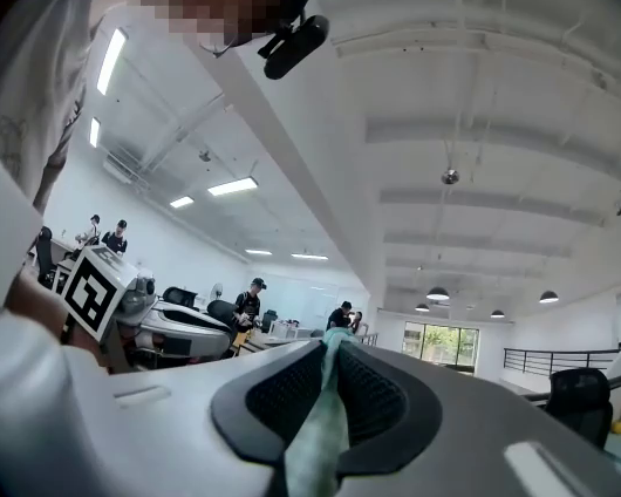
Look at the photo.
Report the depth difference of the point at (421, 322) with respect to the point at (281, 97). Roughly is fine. 4.4 m.
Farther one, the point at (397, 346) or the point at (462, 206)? The point at (397, 346).
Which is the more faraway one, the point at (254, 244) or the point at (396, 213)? The point at (254, 244).
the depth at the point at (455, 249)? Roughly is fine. 3.7 m.
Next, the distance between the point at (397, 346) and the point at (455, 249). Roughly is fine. 4.1 m.
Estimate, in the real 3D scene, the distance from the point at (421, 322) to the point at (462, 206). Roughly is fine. 4.5 m.
